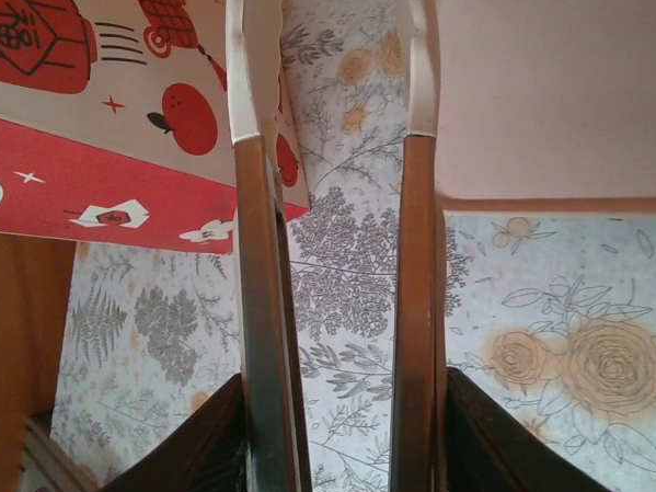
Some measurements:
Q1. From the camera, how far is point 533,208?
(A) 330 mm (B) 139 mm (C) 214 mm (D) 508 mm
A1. C

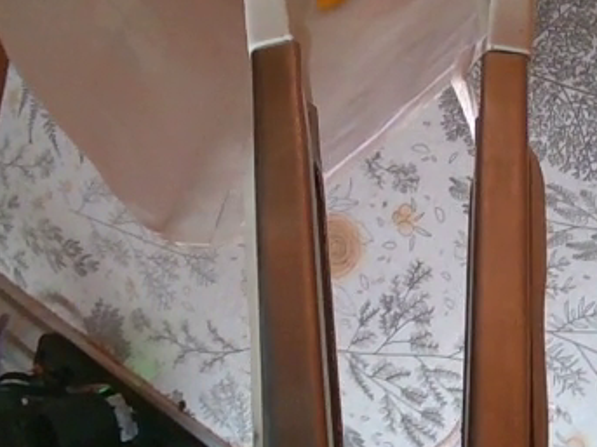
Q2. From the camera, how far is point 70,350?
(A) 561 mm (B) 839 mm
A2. A

